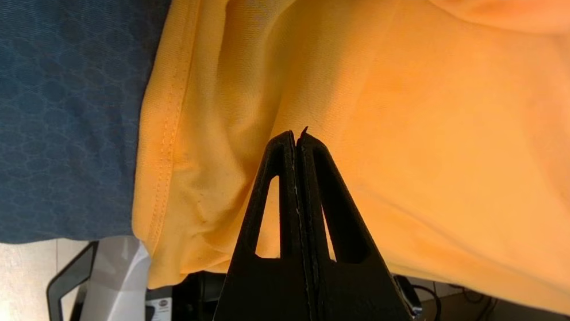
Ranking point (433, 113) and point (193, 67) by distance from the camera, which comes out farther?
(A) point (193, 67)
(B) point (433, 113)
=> B
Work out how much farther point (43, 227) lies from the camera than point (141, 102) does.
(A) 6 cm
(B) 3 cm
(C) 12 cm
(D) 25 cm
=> B
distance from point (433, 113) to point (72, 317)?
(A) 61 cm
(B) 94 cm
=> A
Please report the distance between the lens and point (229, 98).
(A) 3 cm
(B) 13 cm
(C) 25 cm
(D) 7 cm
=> B
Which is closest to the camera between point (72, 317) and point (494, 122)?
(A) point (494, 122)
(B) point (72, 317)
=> A
